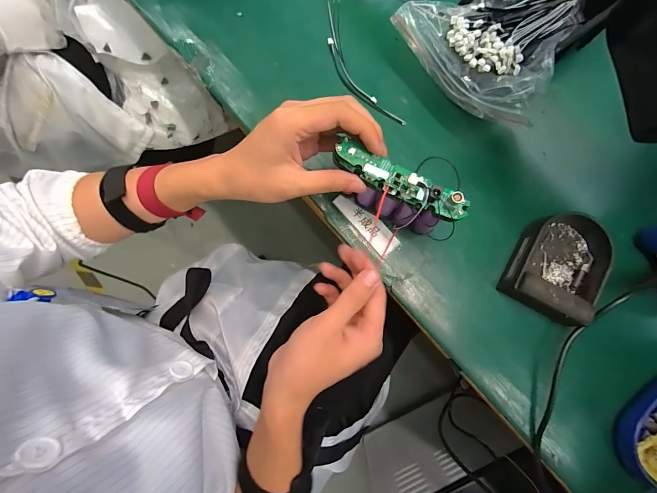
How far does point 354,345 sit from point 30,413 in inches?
8.31

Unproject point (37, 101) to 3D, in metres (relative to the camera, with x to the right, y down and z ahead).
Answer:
(-0.492, -0.244, 0.546)

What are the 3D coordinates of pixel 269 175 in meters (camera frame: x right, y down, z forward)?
(-0.049, -0.059, 0.267)

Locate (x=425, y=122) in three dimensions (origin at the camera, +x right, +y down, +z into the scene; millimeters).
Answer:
(112, -142, 372)

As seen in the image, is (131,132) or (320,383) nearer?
(320,383)

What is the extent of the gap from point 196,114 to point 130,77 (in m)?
0.11

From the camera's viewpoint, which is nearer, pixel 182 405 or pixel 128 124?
pixel 182 405

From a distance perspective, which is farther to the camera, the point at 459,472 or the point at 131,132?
the point at 459,472

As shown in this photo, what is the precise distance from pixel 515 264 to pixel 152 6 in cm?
50.9

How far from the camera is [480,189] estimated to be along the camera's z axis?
0.36m

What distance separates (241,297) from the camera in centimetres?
47.1

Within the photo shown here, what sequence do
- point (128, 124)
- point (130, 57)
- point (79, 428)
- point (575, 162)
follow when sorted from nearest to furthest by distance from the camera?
point (79, 428), point (575, 162), point (130, 57), point (128, 124)

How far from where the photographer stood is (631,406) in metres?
0.31

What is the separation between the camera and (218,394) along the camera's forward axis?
0.30 meters

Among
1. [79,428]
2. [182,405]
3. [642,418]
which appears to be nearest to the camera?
[79,428]

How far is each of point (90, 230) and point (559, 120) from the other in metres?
0.53

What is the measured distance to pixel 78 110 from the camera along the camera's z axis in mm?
556

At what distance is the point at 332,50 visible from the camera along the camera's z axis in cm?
38.1

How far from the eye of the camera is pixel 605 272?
31.1cm

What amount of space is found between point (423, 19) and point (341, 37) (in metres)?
0.10

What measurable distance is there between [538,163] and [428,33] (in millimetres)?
186

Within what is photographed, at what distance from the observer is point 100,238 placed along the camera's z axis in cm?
34.3

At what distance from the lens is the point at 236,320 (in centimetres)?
44.6
